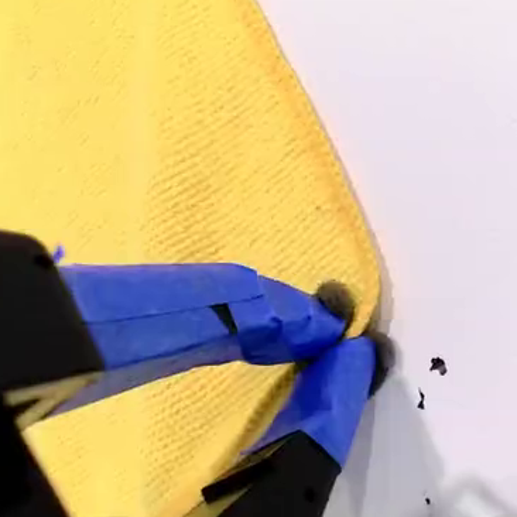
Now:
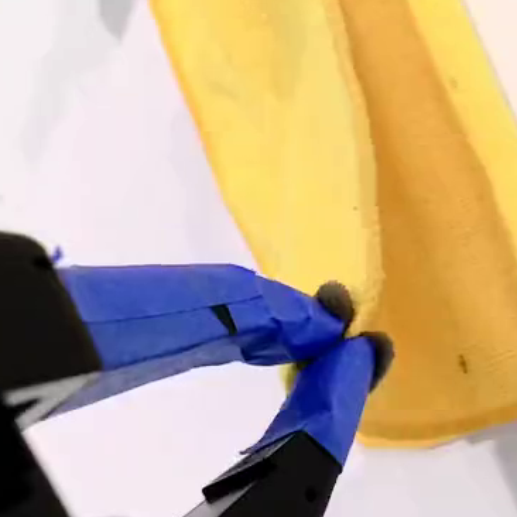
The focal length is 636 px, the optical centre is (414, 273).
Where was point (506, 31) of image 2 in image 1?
out of view
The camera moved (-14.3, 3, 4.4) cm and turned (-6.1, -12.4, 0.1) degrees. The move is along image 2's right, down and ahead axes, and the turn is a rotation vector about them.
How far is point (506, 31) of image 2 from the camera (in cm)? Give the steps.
Match in image 1: out of view, so can't triangulate
Depth by eye ≈ 18.0 cm
